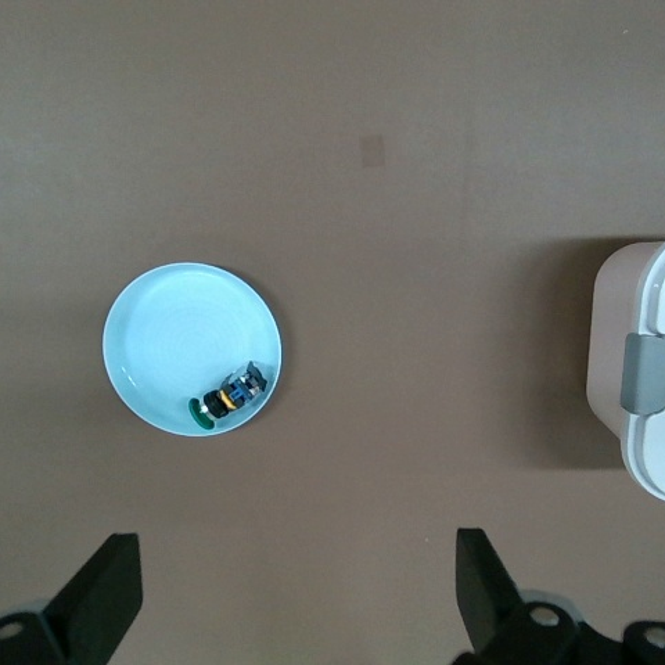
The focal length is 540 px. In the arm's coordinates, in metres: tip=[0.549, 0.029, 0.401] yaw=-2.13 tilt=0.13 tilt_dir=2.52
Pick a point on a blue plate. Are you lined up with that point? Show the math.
Blue plate: pixel (187, 322)
Spot straight below the gripper: (328, 312)
Offset right in the image ≈ -0.147 m
Offset up in the image ≈ -0.006 m
Image right, in the arm's axes = (cos(yaw), sin(yaw)) = (cos(-2.13), sin(-2.13)) = (-0.531, -0.848)
Image up, in the arm's axes = (-sin(yaw), cos(yaw)) = (0.848, -0.531)
Move = offset right · image right + offset up · image up = -0.147 · (-0.531, -0.848) + (-0.006) · (0.848, -0.531) = (0.073, 0.128) m
New position = tip + move = (0.549, 0.029) + (0.073, 0.128) = (0.622, 0.157) m
Length of the move = √(0.073² + 0.128²) = 0.147 m
Lined up (within 0.02 m)? 0.147 ≥ 0.02, so no
